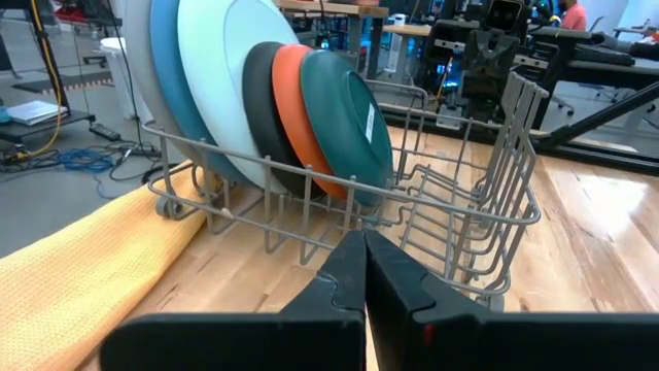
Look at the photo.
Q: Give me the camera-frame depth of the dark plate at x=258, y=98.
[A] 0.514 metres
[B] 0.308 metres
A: [B] 0.308 metres
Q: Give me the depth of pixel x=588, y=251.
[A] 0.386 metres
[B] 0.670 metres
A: [A] 0.386 metres
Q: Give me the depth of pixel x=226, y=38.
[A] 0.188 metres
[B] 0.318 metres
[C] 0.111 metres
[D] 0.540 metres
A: [B] 0.318 metres
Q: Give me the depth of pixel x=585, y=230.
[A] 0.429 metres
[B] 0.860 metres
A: [A] 0.429 metres
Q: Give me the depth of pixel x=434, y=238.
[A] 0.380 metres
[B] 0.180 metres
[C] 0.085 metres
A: [A] 0.380 metres
